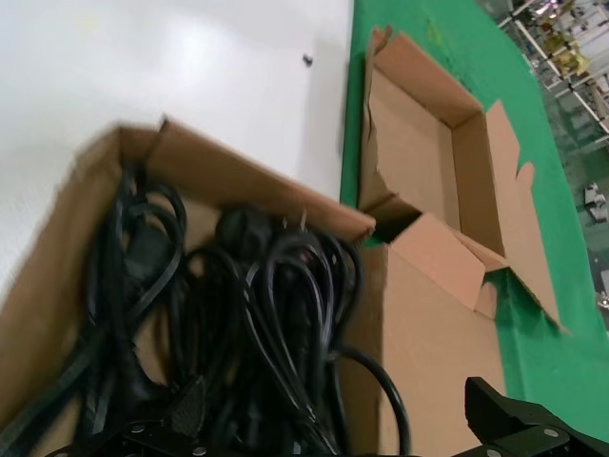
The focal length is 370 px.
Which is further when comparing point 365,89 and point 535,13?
point 535,13

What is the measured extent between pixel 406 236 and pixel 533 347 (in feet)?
0.947

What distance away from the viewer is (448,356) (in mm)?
341

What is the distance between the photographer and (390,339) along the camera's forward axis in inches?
11.06

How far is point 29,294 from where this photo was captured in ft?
0.566

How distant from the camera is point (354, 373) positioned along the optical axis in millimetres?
267

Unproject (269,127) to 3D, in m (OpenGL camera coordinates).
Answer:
(-0.034, 0.096, -0.346)

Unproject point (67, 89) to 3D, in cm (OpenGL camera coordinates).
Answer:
(-16.1, 9.5, -24.8)

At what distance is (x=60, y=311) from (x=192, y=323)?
0.230 ft

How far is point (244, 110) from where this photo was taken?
335mm

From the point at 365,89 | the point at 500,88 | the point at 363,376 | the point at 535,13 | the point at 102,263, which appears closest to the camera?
the point at 102,263

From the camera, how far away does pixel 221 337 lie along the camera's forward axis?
0.226 m

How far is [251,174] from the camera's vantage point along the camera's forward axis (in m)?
0.250

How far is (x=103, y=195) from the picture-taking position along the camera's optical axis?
21.7cm

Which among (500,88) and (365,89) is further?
(500,88)

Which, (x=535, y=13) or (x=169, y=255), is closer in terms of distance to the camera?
(x=169, y=255)

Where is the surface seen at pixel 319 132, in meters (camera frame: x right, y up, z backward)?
(0.013, 0.101, -0.384)

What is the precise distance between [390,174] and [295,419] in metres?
0.298

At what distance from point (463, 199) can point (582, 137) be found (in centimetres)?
467.9

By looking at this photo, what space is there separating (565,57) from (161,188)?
4.991m

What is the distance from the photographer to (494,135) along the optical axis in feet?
1.735

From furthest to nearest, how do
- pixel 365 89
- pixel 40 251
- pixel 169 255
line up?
pixel 365 89 → pixel 169 255 → pixel 40 251

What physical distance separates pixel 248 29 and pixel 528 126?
655 millimetres
